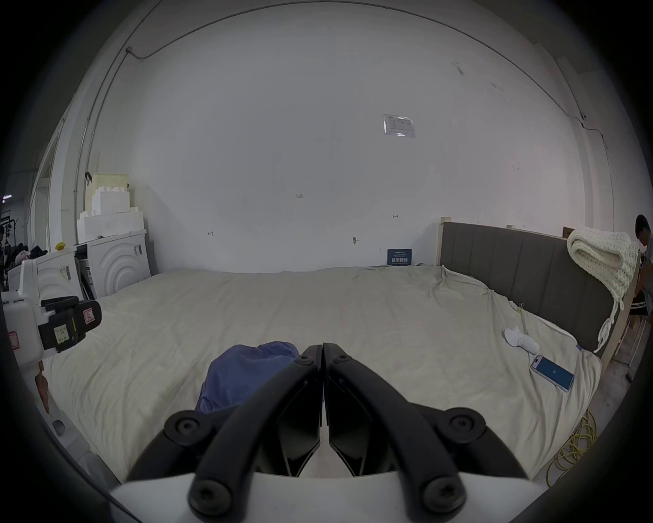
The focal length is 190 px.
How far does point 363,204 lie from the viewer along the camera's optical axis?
1.158 m

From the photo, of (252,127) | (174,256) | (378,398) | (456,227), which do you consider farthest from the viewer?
(174,256)

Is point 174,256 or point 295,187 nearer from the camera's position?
point 295,187

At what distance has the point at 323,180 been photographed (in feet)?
3.673

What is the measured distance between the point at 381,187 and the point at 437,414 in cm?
124.2

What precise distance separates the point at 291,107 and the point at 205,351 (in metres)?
1.380

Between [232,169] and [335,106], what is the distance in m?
0.794

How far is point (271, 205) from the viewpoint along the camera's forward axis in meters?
1.147

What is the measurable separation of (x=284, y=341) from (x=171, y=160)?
5.114 ft

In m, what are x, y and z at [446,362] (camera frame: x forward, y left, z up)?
(0.364, -0.286, -0.239)

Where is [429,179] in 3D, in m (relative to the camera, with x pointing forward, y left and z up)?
(1.118, -0.697, 0.556)

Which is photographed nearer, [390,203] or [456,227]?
[456,227]

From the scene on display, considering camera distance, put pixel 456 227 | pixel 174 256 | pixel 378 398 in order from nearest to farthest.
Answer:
pixel 378 398 < pixel 456 227 < pixel 174 256

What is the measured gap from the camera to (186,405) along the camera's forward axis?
0.798 feet

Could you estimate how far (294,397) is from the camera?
0.207ft

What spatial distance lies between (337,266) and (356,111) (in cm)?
104.4

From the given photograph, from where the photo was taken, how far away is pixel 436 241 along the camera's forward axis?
3.975 feet

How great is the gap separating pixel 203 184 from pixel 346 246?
1076mm

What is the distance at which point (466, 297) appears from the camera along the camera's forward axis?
64.7cm

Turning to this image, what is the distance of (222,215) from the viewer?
114.9cm

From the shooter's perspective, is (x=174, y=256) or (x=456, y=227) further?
(x=174, y=256)

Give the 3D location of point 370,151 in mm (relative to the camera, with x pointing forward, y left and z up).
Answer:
(1077, -274, 699)

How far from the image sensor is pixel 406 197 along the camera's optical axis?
3.765 feet
